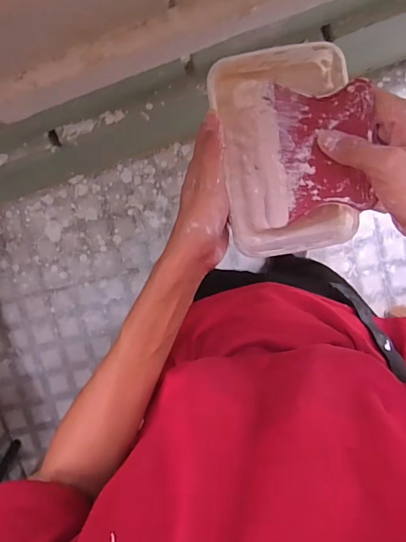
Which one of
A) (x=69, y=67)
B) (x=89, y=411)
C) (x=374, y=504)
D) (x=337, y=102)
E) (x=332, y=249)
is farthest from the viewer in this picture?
(x=332, y=249)

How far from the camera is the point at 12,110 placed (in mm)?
649

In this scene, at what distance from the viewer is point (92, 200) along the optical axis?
1467 mm

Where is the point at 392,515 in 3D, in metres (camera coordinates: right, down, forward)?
(0.099, 0.127, 0.217)

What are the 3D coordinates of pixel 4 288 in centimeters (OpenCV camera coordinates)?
(-73.8, 6.3, 153.0)

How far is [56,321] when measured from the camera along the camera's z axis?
153.4 cm

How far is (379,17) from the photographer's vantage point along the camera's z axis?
80.7 cm

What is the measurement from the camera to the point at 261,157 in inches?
13.99

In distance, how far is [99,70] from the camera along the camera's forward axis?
0.61 m

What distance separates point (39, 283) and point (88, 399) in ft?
4.10

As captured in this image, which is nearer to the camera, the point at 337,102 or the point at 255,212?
the point at 337,102

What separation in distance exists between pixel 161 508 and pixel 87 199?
1.35 m

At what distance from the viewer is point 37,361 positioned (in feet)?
5.10

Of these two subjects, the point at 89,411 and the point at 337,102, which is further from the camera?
the point at 89,411

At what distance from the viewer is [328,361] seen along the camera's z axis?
36.4cm

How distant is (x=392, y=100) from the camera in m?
0.29

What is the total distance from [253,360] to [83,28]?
1.620 ft

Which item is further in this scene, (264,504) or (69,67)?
(69,67)

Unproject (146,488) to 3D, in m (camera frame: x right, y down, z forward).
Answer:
(-0.034, 0.134, 0.255)

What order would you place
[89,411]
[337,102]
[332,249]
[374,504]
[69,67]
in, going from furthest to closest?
1. [332,249]
2. [69,67]
3. [89,411]
4. [337,102]
5. [374,504]

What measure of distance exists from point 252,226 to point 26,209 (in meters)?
1.29

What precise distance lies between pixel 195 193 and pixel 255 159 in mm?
67

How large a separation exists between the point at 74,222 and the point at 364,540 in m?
1.43
